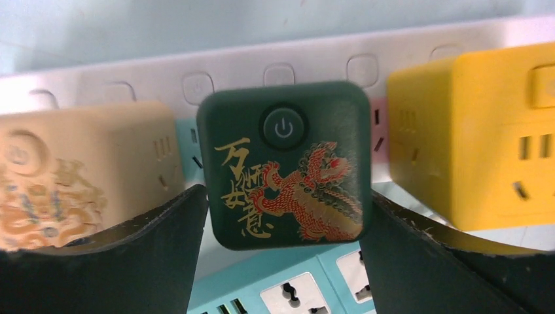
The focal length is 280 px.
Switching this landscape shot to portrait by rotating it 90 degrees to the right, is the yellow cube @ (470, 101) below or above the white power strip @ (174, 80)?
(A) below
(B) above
A
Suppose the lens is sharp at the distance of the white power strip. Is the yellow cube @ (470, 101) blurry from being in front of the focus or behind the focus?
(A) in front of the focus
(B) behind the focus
A
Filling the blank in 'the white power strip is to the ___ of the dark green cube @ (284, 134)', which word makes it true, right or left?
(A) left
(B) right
A
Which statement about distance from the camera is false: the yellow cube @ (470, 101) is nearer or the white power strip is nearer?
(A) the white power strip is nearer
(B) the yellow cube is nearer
A
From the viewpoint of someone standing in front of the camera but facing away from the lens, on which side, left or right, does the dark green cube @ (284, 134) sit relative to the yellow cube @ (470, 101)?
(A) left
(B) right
A
